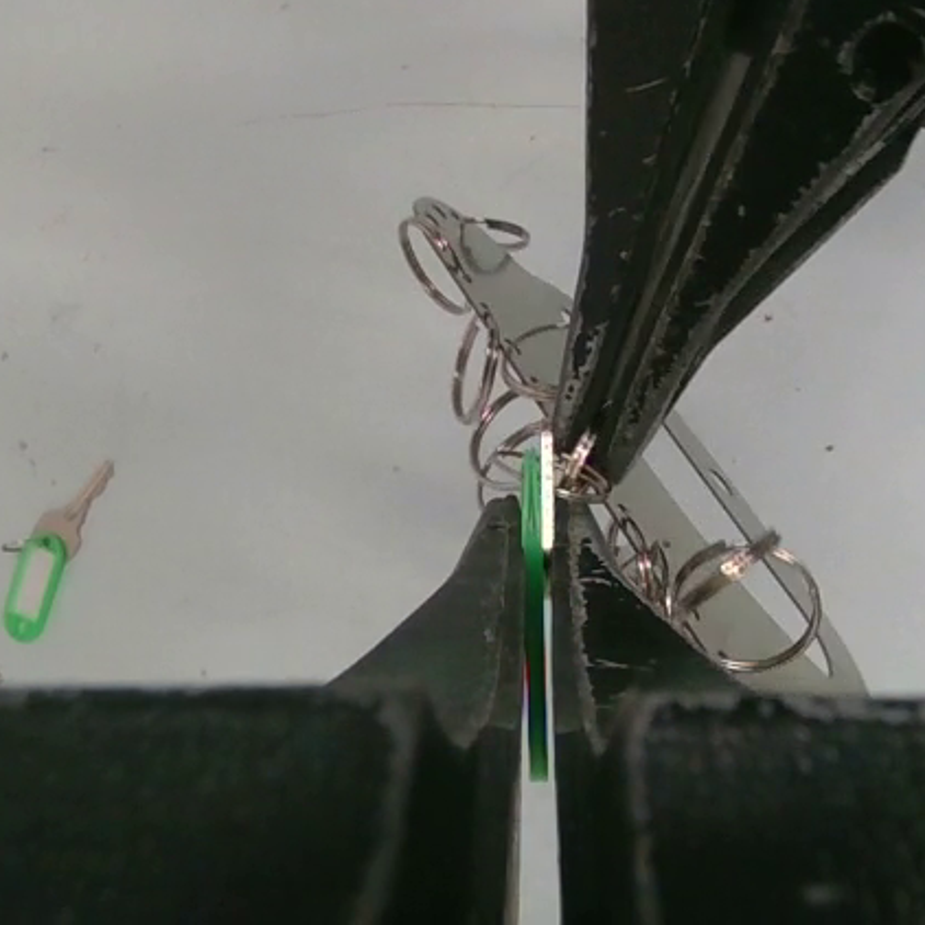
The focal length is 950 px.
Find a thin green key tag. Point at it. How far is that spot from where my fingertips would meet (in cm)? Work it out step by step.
Where the fingertips would meet: at (544, 521), depth ≈ 14.9 cm
Thin green key tag: at (40, 553), depth ≈ 41.6 cm
Ahead = object depth − fingertip depth = 41.6 − 14.9 = 26.7 cm
Right of the fingertips ≈ -22.7 cm
Down from the fingertips ≈ 4.9 cm
Total distance = √(ahead² + right² + down²) = √(26.7² + (-22.7)² + 4.9²) = 35.4 cm
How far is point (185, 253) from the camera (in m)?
0.43
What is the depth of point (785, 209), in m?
0.12
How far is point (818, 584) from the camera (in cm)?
32.3
